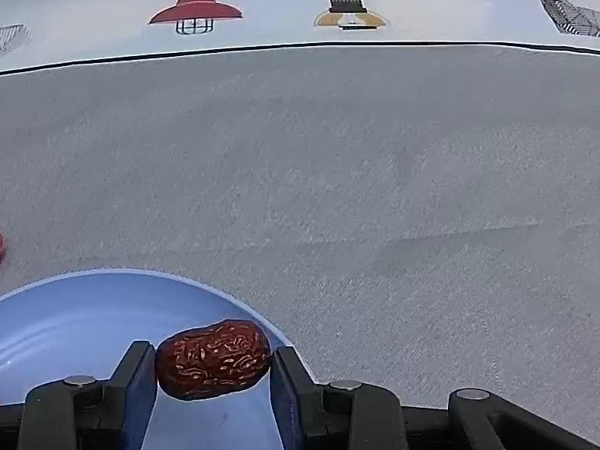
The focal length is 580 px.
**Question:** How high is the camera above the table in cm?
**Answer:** 23.6

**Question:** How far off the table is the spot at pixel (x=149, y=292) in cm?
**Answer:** 1.9

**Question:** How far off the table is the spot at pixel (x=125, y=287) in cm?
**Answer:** 2.0

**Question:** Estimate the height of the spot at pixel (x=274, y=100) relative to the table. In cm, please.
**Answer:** 0.0

